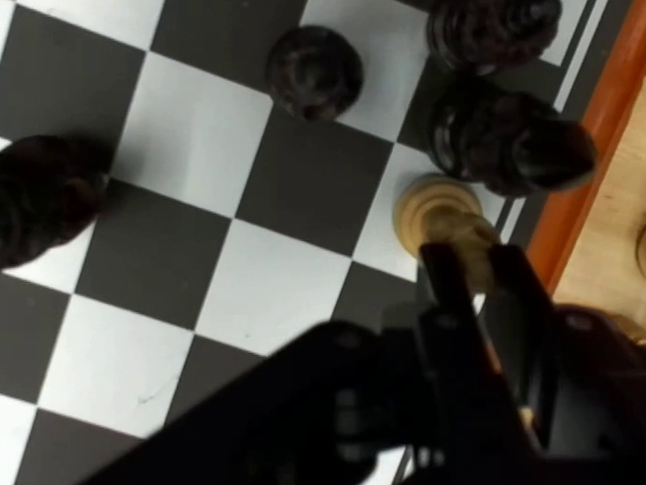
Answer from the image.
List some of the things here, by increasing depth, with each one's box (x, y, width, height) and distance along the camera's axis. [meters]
- dark wooden chess piece: [266, 25, 98, 96], 0.152 m
- dark wooden chess piece: [428, 77, 169, 119], 0.172 m

